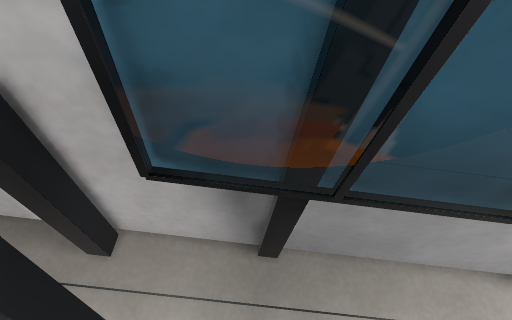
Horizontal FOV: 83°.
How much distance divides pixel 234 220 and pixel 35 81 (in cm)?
150.6

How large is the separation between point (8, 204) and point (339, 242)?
2.75 m

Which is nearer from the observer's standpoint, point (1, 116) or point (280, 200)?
point (1, 116)

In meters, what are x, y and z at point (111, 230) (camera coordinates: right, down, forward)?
(-1.217, 0.594, 2.446)

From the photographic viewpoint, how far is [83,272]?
240.6 centimetres

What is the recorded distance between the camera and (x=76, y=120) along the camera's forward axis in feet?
4.59

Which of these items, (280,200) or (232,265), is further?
(232,265)

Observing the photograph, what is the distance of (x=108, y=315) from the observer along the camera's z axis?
7.391ft

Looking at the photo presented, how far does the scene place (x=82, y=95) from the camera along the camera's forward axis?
1255 millimetres

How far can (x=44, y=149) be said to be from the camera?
59.92 inches

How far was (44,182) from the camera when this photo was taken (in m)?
1.55

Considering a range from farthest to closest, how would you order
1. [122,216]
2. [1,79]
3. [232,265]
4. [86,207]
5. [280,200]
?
[232,265]
[122,216]
[86,207]
[280,200]
[1,79]

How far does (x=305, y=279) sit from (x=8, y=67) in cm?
243.6

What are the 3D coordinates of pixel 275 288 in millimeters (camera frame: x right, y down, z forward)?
(166, 1096, 2478)

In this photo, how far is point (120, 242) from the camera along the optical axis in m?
2.57

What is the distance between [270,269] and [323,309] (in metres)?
0.54

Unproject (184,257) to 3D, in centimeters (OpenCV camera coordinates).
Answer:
(-62.8, 85.6, 255.0)

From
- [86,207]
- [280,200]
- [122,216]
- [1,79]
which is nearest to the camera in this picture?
[1,79]

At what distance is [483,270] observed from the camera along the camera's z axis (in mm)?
2715

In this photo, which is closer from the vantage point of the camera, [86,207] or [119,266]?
[86,207]

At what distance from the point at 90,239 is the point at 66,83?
1358 mm

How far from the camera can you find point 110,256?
2.49 metres

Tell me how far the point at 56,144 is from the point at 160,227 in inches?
46.16
